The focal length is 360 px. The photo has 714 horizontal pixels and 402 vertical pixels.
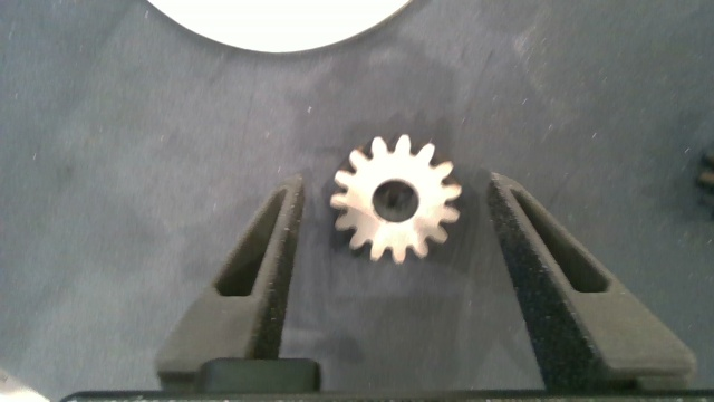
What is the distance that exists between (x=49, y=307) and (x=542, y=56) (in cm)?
23.5

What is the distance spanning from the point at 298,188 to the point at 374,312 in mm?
71

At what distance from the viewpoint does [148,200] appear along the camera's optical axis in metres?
0.150

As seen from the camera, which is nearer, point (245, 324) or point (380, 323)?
point (245, 324)

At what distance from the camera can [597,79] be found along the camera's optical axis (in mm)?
126

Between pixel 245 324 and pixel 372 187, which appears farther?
pixel 372 187

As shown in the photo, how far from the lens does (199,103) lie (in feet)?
0.454

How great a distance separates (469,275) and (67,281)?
17.9cm

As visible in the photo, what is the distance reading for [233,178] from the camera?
0.145m

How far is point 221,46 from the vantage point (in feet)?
0.434

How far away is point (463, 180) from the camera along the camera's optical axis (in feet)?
0.451

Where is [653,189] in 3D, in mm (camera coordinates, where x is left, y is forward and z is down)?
(-108, 134, -5)

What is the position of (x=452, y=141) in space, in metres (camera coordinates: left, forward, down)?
(-0.033, 0.134, -0.022)

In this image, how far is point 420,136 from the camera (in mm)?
135

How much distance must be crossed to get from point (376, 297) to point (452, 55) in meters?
0.099

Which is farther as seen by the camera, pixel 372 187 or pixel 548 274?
pixel 372 187

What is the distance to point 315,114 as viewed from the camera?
0.446 feet
